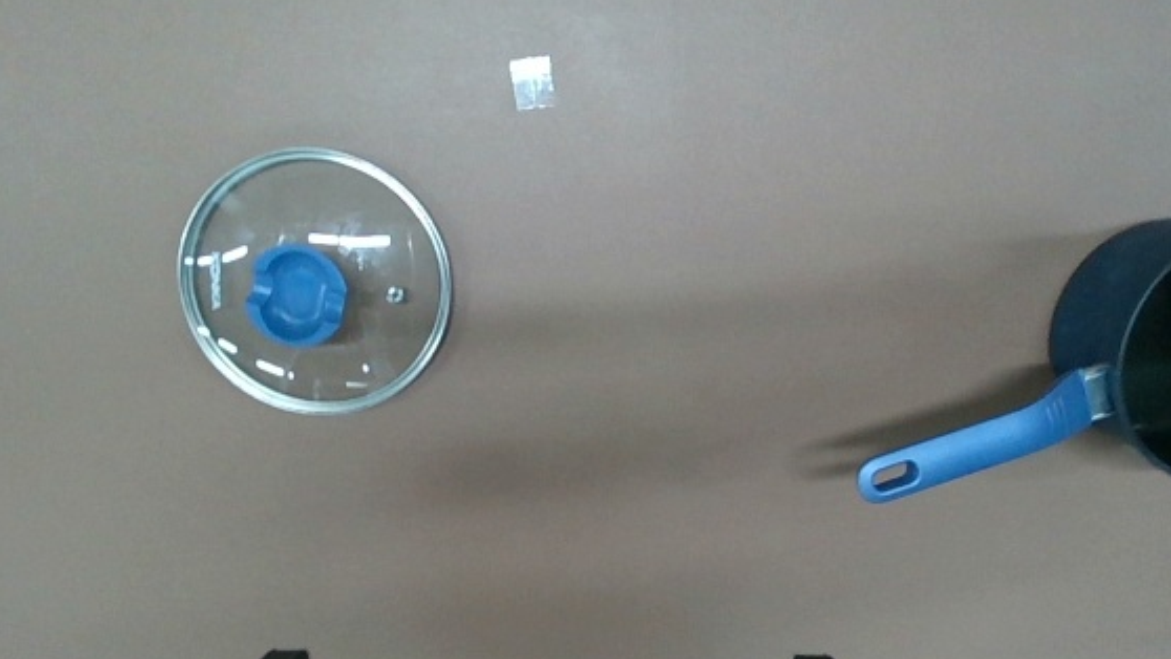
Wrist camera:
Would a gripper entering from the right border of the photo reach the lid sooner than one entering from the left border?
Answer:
No.
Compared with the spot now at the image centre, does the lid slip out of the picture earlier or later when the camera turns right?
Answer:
Earlier.
